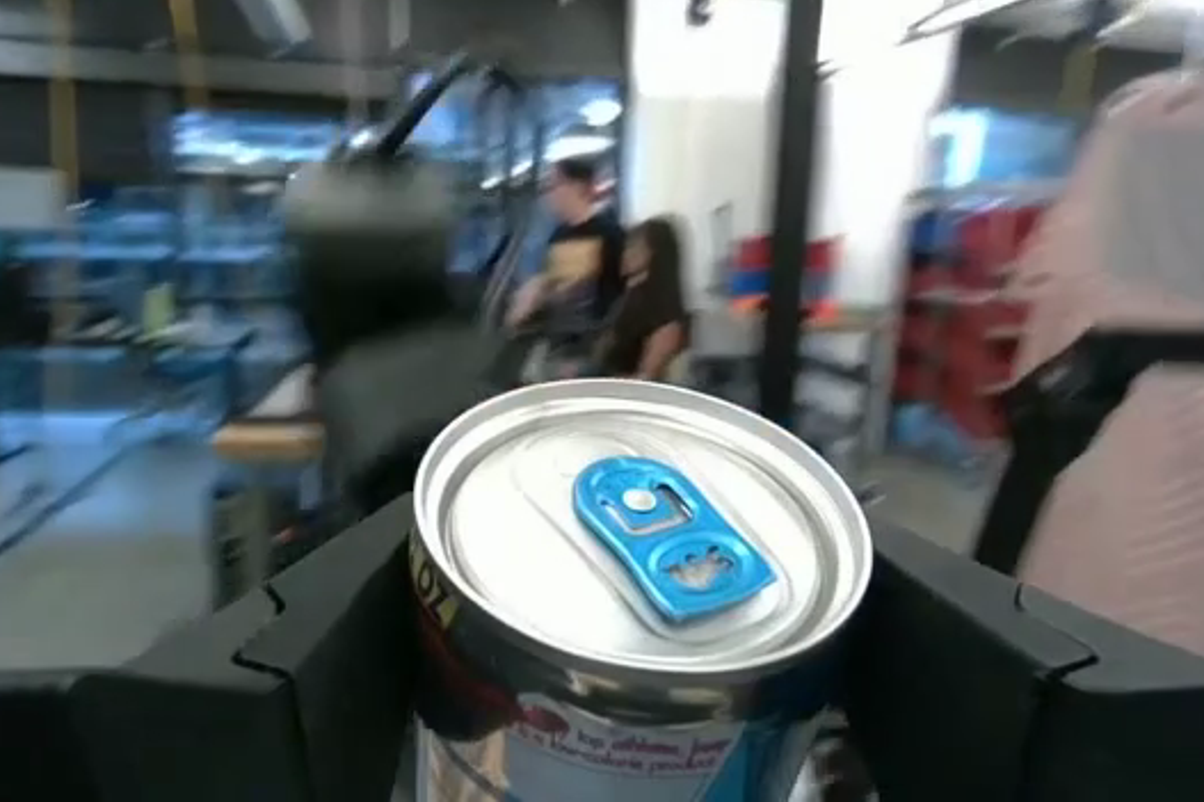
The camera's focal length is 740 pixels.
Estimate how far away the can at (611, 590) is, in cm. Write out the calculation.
Real size ≈ 4.8 cm
Edge pixels: (416, 590), (864, 590)
Apparent size = 864 − 416 = 448 px
Depth = focal length × real size / apparent size = 740 × 4.8 / 448 = 7.9 cm
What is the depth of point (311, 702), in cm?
6.4
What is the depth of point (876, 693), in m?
0.084
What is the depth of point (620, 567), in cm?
8.7
